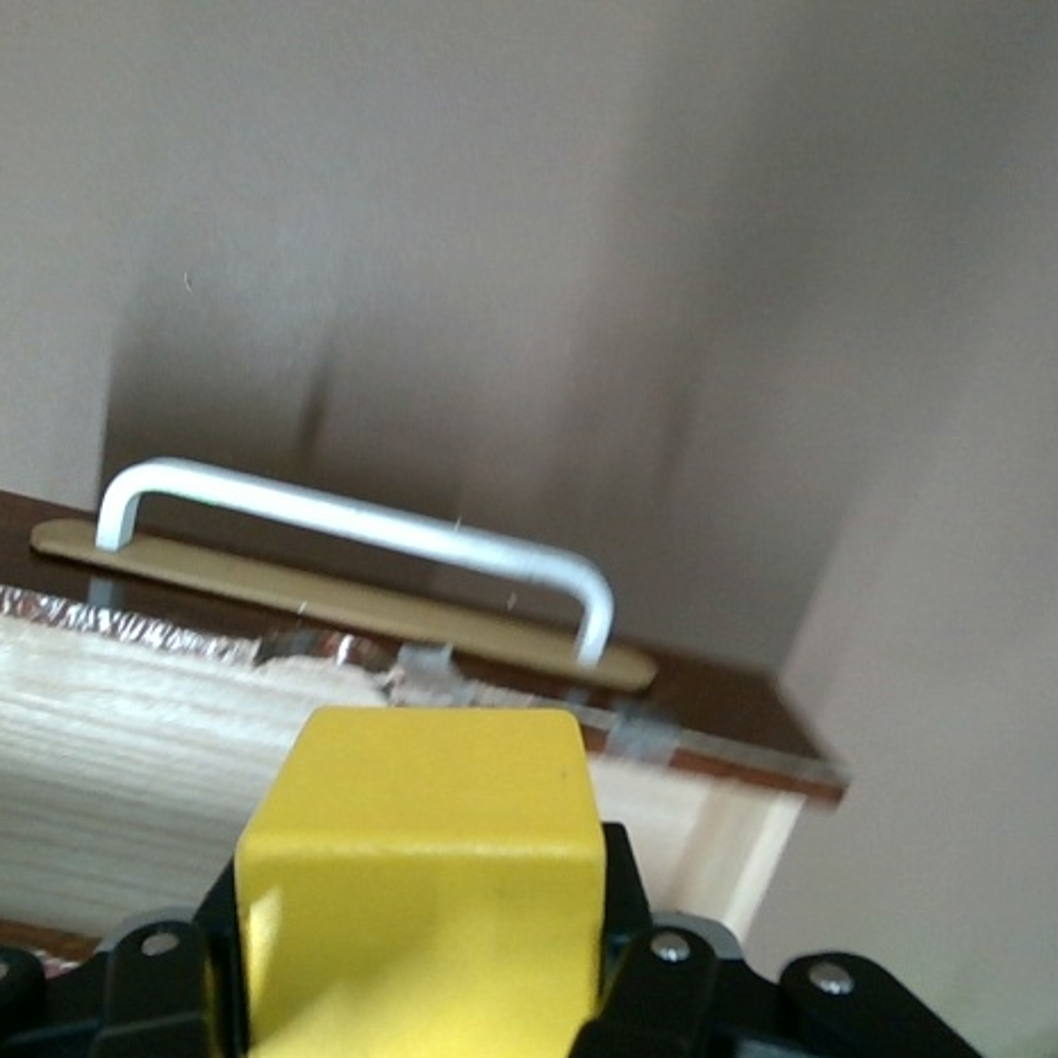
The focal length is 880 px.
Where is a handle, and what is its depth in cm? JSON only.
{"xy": [392, 529], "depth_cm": 27.5}
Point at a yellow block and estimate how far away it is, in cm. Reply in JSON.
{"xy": [422, 863], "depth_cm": 11.8}
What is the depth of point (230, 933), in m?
0.125
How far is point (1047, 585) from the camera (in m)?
0.452
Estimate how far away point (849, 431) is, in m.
0.424
